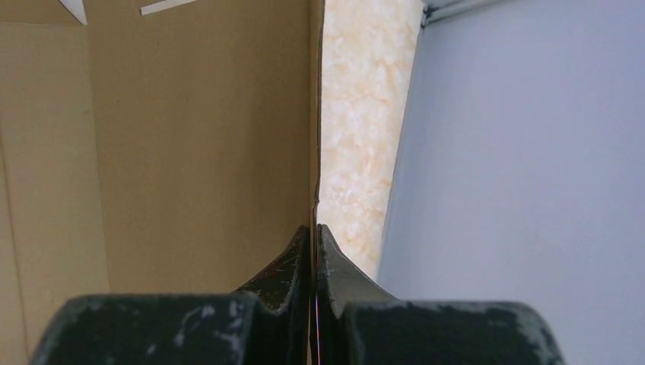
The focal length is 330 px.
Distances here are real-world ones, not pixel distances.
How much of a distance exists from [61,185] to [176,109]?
3.94 inches

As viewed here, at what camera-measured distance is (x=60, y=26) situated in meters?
0.231

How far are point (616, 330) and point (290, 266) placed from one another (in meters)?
0.463

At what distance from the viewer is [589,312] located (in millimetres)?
390

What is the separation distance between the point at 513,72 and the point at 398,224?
303 mm

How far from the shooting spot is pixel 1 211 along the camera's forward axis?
0.218 metres

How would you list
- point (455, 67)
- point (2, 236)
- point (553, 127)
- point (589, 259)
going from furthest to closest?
point (455, 67) > point (553, 127) > point (589, 259) > point (2, 236)

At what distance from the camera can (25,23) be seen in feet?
0.737

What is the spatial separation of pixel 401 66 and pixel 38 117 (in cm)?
48.5

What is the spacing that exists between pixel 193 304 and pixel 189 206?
221mm

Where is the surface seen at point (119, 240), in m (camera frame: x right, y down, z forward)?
(-0.155, 0.043, 0.249)

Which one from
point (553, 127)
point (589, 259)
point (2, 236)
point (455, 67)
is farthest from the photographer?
point (455, 67)

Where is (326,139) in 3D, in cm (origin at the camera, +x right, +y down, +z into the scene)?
(0.5, -6.1, 44.6)

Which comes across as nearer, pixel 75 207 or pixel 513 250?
pixel 75 207

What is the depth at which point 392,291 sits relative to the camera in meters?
0.578

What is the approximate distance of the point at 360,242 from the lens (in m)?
0.509

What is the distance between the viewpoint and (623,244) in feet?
1.248

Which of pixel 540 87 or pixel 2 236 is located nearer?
pixel 2 236

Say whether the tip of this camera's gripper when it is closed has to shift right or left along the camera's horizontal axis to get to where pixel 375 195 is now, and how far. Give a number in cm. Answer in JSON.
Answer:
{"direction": "right", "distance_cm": 8.8}

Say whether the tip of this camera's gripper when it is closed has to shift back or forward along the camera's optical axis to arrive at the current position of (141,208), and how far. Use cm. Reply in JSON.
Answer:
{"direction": "forward", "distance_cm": 9.6}

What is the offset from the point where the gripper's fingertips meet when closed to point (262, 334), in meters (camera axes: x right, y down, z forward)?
(-0.003, -0.003, -0.110)

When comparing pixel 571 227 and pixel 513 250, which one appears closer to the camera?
pixel 571 227

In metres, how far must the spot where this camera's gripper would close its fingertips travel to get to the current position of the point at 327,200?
0.307

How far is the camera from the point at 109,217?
0.247 metres

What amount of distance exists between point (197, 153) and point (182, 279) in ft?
0.311

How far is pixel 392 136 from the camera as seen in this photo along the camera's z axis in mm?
544

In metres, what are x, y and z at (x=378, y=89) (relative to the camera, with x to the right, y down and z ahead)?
(0.087, -0.149, 0.512)
